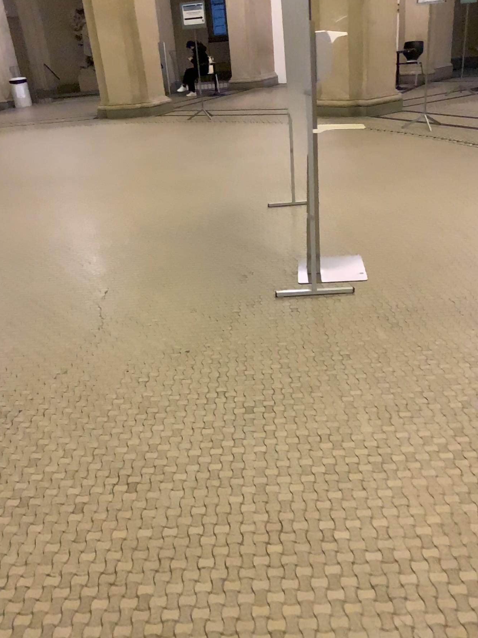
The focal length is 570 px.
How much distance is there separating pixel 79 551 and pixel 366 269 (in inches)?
91.1

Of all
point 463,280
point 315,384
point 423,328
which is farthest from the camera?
point 463,280

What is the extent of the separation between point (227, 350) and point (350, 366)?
58 cm

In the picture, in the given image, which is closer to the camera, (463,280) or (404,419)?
(404,419)

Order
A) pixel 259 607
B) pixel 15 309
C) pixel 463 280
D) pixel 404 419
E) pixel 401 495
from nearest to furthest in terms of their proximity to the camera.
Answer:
pixel 259 607 < pixel 401 495 < pixel 404 419 < pixel 463 280 < pixel 15 309

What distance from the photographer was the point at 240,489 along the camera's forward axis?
1864 mm

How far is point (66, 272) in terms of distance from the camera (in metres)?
3.81

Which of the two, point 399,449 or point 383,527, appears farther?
point 399,449

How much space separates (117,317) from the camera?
10.2 feet

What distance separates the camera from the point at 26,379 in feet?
8.55

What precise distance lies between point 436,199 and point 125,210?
2.59m

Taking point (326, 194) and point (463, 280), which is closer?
point (463, 280)

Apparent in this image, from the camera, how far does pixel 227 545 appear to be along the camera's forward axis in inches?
65.6

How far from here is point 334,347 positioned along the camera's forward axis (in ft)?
8.59

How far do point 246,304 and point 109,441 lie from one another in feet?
4.02

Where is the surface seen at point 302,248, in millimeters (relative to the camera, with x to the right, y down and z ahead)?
(423, -471, 3778)

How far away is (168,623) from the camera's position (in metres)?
1.46

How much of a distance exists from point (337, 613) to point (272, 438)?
2.34 ft

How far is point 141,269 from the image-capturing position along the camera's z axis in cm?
372

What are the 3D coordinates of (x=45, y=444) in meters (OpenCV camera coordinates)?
(-0.74, 0.47, 2.17)

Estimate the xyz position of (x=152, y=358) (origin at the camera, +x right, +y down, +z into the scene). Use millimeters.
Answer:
(-406, 184, 2674)

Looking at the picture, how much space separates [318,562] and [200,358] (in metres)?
1.23

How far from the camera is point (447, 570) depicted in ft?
5.01
